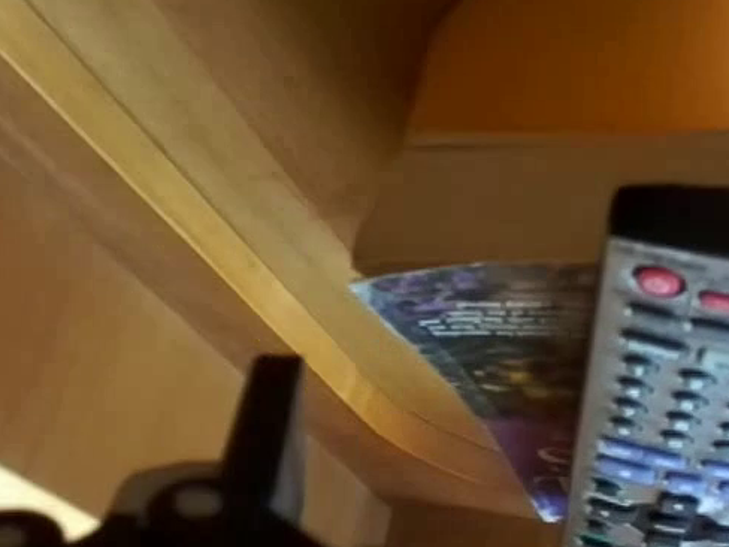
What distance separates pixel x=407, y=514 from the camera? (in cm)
I'd estimate 61.2 cm.

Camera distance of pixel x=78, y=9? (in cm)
Estimated at 30.5 cm.

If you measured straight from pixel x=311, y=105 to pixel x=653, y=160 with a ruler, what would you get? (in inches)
approx 5.4 in

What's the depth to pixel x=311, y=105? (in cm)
It's 32.0 cm away.

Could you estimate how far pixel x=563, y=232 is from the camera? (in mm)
203 mm.

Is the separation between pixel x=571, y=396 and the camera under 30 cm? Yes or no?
Yes

